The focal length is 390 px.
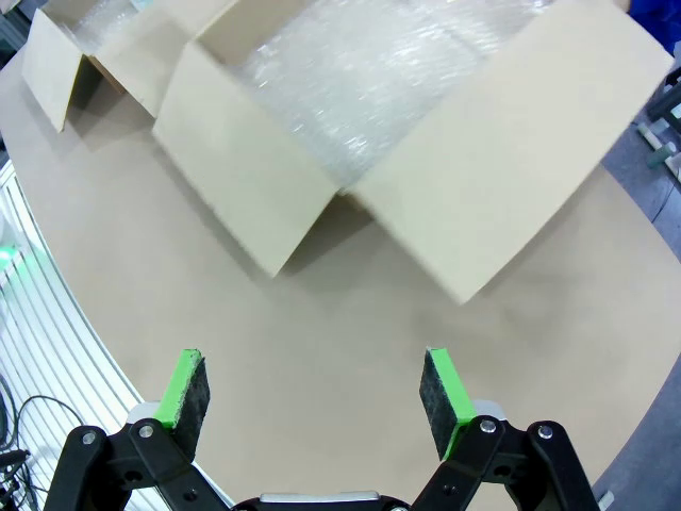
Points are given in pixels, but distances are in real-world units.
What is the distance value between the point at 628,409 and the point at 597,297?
0.148m

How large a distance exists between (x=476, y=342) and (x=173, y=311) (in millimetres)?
322

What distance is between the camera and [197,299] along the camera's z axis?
15.47 inches

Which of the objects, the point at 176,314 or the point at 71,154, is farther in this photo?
the point at 71,154

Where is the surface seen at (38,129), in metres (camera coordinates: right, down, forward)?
(-0.480, -0.212, 0.451)

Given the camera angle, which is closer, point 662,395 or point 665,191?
point 662,395

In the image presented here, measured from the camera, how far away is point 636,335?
1.203ft

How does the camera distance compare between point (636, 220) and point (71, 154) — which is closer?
point (636, 220)

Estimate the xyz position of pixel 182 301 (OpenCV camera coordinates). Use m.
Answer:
(-0.172, 0.042, 0.393)

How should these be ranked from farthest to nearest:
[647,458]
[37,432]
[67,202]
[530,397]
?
[647,458], [37,432], [67,202], [530,397]

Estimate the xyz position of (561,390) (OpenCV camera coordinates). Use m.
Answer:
(0.242, 0.139, 0.360)

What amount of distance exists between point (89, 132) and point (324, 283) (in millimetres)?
398

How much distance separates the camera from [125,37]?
1.194 ft

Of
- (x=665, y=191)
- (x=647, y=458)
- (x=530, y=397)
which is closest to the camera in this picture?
(x=530, y=397)

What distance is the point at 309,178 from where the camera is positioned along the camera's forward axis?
11.68 inches

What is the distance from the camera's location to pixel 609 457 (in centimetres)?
34.0

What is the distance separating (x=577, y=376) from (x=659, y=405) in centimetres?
123.9

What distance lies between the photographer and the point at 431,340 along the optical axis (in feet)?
1.235

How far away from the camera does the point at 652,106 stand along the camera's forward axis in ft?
4.037

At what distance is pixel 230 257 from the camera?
400mm

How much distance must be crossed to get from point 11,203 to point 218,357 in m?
0.623

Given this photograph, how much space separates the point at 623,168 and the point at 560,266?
127.6 centimetres

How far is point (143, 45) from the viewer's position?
0.370 m
